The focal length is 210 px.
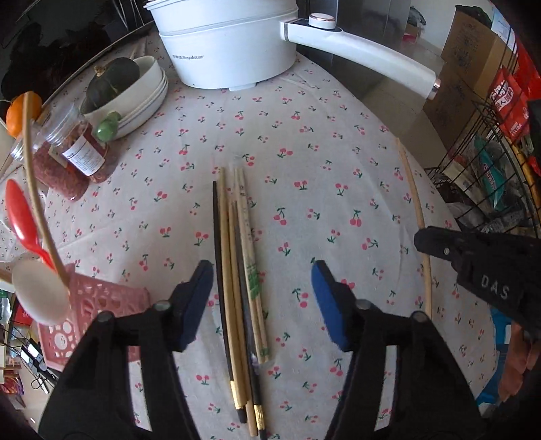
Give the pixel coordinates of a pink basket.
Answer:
(91, 305)

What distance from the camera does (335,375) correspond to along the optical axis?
0.432ft

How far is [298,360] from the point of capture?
14.3cm

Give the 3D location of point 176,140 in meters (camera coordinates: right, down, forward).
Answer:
(-0.114, -0.096, 0.250)

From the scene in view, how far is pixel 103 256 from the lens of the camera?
7.62 inches

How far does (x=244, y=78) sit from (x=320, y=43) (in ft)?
0.391

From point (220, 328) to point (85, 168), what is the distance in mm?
260

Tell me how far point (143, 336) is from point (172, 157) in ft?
0.742

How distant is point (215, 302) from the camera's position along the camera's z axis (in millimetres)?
171

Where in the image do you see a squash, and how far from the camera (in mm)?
[115, 80], 201 mm

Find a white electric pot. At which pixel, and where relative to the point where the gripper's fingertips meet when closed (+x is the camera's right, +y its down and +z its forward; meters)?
(227,41), offset (-0.043, -0.248, 0.061)

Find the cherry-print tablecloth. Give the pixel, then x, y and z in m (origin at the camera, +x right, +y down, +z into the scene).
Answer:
(338, 169), at (0.084, -0.047, 0.213)

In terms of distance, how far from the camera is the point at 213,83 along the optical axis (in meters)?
0.258

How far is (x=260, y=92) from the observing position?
0.274 metres

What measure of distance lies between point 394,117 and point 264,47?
2.302ft

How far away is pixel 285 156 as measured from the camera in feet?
0.739

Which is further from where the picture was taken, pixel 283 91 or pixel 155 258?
pixel 283 91

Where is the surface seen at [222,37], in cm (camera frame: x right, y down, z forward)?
(-4.7, -21.6, 18.5)

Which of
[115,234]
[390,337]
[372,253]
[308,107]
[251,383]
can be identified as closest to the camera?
[390,337]

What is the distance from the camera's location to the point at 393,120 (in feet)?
2.103

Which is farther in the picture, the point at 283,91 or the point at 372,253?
the point at 283,91

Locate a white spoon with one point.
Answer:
(39,291)

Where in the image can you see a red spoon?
[20, 220]
